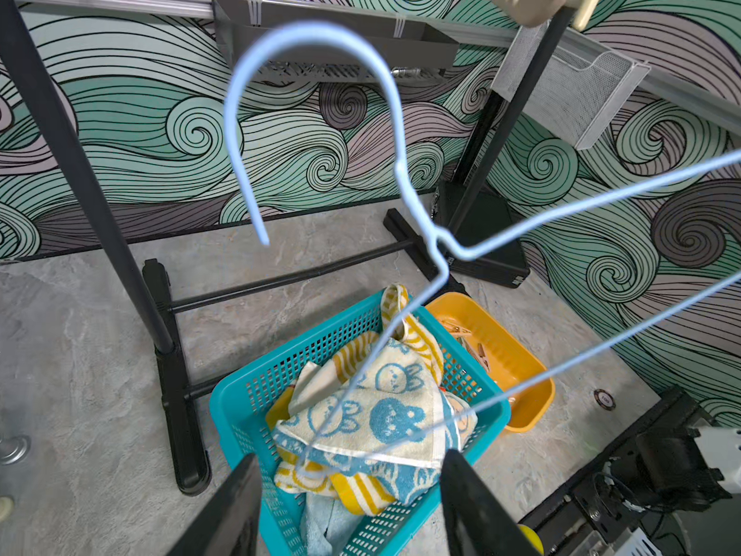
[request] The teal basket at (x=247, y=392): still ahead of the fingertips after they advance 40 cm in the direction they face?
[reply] no
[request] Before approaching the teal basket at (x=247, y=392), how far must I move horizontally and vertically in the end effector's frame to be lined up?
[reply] 14.3 cm left / 23.2 cm down
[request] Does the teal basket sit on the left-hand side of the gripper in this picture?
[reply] yes
